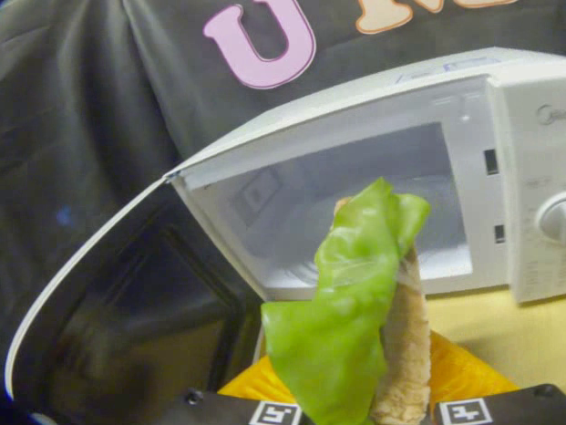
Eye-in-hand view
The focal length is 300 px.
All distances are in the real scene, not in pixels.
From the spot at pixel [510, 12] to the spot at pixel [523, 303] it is 0.613m.
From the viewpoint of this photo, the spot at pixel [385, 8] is 0.421m away.
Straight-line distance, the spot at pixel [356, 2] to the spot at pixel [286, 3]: 0.162m.
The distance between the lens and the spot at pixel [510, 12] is 0.301m.
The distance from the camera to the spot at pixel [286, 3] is 0.493m.
